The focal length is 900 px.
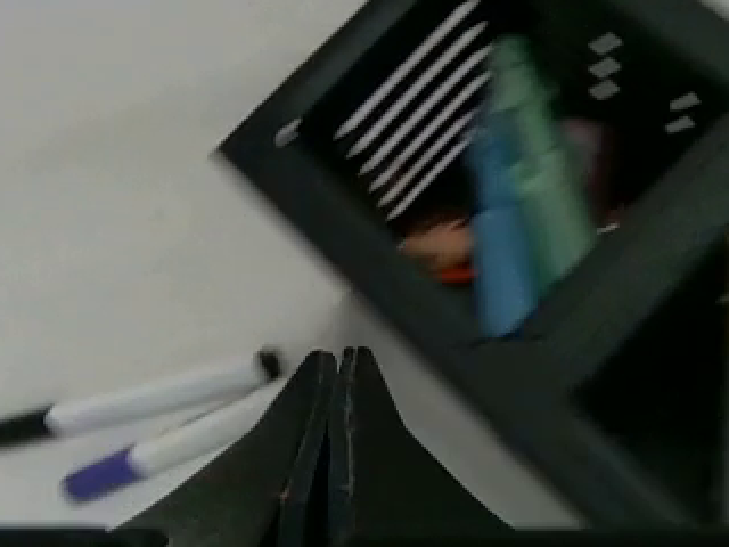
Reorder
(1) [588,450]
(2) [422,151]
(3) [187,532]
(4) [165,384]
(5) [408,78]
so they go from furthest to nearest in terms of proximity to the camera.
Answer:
(4) [165,384]
(2) [422,151]
(5) [408,78]
(1) [588,450]
(3) [187,532]

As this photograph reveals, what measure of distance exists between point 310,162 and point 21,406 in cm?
20.7

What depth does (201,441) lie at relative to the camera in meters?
0.329

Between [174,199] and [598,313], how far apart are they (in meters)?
0.228

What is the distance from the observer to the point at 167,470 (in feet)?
1.081

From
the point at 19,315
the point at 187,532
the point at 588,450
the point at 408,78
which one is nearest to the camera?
the point at 187,532

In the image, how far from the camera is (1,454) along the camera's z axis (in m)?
0.355

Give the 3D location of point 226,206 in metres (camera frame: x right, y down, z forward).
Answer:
(-0.056, -0.027, 0.364)

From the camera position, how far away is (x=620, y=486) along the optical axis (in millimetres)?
175

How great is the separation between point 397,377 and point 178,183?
125 millimetres

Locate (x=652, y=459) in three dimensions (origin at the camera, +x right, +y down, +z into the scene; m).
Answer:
(0.094, 0.060, 0.293)

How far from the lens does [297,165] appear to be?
0.699 feet

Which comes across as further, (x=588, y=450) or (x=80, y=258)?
(x=80, y=258)

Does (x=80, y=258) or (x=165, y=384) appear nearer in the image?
(x=165, y=384)

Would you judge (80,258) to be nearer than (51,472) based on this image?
No

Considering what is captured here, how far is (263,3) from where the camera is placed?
0.392 meters

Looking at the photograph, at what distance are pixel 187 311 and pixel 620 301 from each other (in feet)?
0.683

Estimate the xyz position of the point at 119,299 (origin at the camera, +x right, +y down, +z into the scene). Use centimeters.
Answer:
(-9.8, 1.0, 36.3)

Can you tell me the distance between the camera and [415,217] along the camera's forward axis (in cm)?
30.3

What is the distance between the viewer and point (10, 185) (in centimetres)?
39.4

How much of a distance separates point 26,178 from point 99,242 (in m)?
0.051

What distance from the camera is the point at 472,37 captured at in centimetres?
24.8

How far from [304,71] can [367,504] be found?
156mm
